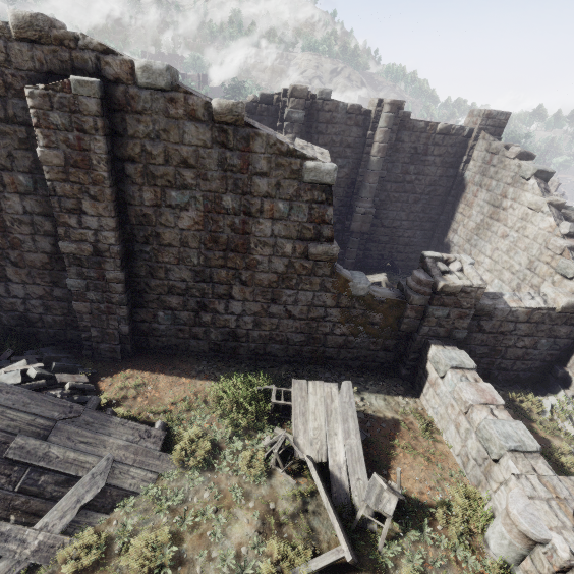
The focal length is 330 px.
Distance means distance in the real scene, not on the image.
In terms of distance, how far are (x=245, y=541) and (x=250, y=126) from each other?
25.7ft

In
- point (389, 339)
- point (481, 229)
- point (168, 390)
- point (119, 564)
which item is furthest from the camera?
point (481, 229)

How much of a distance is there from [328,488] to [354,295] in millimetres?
4623

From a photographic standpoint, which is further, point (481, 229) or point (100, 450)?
point (481, 229)

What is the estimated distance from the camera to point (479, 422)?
7.04m

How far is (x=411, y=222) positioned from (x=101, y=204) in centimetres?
1543

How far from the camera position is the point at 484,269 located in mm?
14272

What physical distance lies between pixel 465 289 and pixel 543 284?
501 cm

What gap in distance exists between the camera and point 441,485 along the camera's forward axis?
7.02 meters

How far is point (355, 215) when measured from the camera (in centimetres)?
1673

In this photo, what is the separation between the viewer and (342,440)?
23.2 ft

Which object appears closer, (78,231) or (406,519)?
(406,519)

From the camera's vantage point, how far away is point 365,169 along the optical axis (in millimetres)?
16153

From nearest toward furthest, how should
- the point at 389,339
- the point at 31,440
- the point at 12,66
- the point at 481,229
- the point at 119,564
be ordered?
the point at 119,564 → the point at 31,440 → the point at 12,66 → the point at 389,339 → the point at 481,229

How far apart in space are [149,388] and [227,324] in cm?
260

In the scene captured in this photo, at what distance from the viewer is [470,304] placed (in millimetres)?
8920

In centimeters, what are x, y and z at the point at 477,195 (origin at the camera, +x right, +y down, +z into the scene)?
(881, -420, 1528)

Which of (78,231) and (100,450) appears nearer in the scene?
(100,450)

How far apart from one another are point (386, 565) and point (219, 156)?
8353mm

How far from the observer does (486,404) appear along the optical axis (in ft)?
24.1

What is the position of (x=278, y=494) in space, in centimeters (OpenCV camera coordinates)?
(-17, 407, 634)

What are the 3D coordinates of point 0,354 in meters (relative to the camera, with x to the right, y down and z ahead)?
(-7.57, 1.79, 8.43)

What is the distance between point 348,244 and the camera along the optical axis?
58.9 feet
